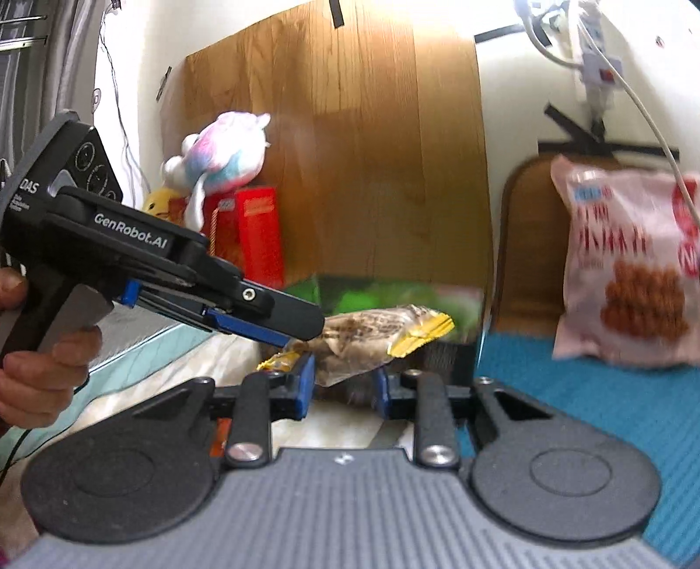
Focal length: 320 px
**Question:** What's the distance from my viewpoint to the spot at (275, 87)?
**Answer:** Around 50.4 centimetres

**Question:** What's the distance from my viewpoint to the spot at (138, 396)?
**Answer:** Around 28.2 centimetres

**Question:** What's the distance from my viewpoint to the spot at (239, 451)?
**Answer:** Around 5.6 centimetres

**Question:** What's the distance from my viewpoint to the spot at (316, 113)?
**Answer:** Around 47.6 centimetres

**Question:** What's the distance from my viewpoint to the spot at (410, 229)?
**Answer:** Around 46.0 centimetres

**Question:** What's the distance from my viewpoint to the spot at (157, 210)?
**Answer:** Around 58.1 centimetres

